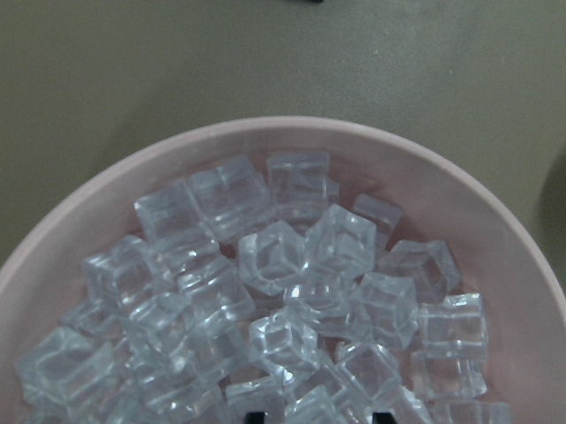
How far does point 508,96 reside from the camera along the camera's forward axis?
0.247 metres

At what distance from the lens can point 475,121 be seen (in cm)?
24.4

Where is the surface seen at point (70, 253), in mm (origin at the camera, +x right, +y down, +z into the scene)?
(-70, 14, 133)

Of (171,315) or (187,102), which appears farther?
(187,102)

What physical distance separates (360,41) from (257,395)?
0.635 ft

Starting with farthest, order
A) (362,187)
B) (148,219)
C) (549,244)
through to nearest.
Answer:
(549,244) → (362,187) → (148,219)

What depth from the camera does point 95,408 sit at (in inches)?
5.55

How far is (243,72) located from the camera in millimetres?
224

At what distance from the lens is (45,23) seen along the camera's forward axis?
0.688 feet

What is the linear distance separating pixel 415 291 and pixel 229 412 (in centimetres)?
9.3

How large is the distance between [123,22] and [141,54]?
0.019 m

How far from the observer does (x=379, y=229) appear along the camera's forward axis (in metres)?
0.173

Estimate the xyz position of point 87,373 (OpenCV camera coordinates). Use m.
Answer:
(-0.067, 0.055, 0.138)

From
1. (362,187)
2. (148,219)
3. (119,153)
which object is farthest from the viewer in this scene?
(119,153)

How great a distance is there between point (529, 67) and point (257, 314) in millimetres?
222

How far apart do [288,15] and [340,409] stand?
0.663 feet

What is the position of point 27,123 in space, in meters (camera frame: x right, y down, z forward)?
(-0.130, -0.045, 0.207)

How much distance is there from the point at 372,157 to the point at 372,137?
0.58 inches

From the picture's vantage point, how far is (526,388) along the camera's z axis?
158mm

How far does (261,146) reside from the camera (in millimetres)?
137

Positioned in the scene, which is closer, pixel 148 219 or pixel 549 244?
pixel 148 219

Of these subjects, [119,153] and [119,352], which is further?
[119,153]

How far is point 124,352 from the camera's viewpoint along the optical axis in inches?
5.86
